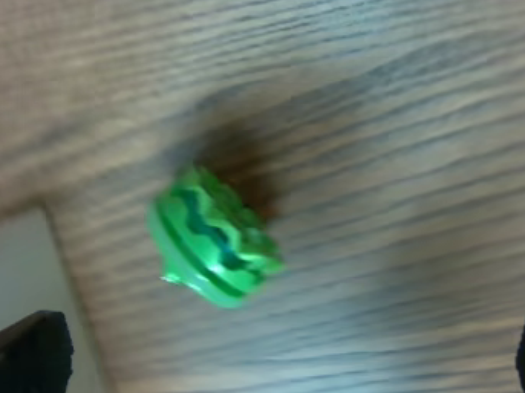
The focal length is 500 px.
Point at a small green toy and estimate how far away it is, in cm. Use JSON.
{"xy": [218, 246], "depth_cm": 16.2}
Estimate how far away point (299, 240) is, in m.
0.211
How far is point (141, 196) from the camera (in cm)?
21.2
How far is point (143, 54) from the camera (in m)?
0.203
